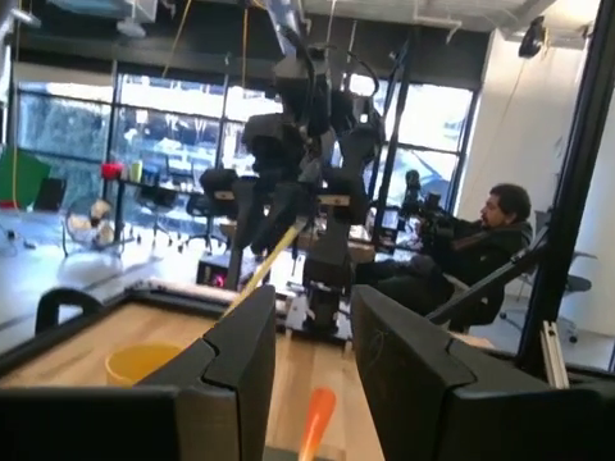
Measured in 3D, the distance from the surface at (244, 368) to the surface at (91, 249) is 4.74 metres.
The surface at (290, 352) has a depth from the camera of 0.67 metres.
Along the camera's viewing axis, the surface at (91, 249) is 4.22 metres out.
Of the surface at (344, 375) and the surface at (414, 83), the one sitting further away is the surface at (414, 83).
The segment joining the surface at (290, 352) and the surface at (344, 375) has a length of 0.10 metres.
Weighing the surface at (244, 368) against the surface at (488, 202) for camera distance, the nearer is the surface at (244, 368).
As the crow flies, the surface at (488, 202) to the surface at (414, 83) is 2.34 metres.
Relative to the camera, the surface at (95, 117) sits at a depth of 4.39 metres.
